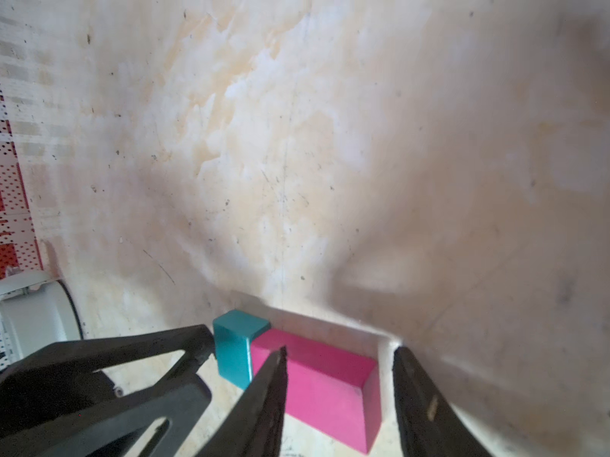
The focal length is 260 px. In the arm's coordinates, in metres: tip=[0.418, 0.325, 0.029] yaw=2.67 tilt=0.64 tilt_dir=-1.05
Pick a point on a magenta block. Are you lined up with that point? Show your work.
Magenta block: pixel (325, 387)
Going straight down, the gripper lands at: (346, 361)
Error right in the image ≈ -0.008 m
Error up in the image ≈ -0.009 m
Image right, in the arm's axes = (cos(yaw), sin(yaw)) = (cos(2.67), sin(2.67)) = (-0.891, 0.454)
Image up, in the arm's axes = (-sin(yaw), cos(yaw)) = (-0.454, -0.891)
Move = error right × image right + error up × image up = -0.008 × (-0.891, 0.454) + (-0.009) × (-0.454, -0.891) = (0.011, 0.004) m
New position = tip + move = (0.418, 0.325) + (0.011, 0.004) = (0.429, 0.329) m
Length of the move = √(0.011² + 0.004²) = 0.012 m
Lined up (within 0.02 m)? 0.012 < 0.02, so yes
